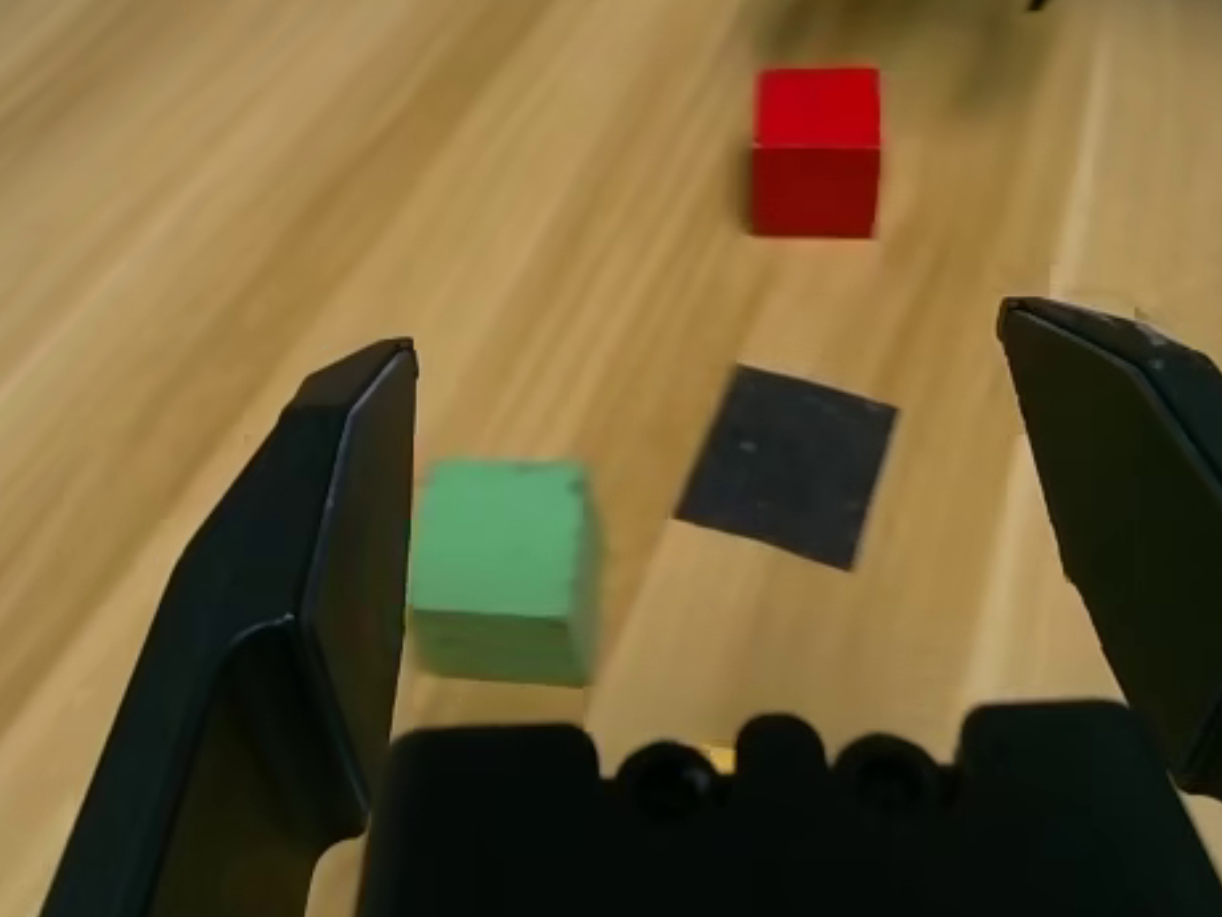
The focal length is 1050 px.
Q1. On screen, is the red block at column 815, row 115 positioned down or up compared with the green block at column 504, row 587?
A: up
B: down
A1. A

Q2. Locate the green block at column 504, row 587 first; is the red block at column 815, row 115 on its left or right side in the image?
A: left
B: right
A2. B

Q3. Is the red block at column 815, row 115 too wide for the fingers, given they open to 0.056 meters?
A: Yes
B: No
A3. B

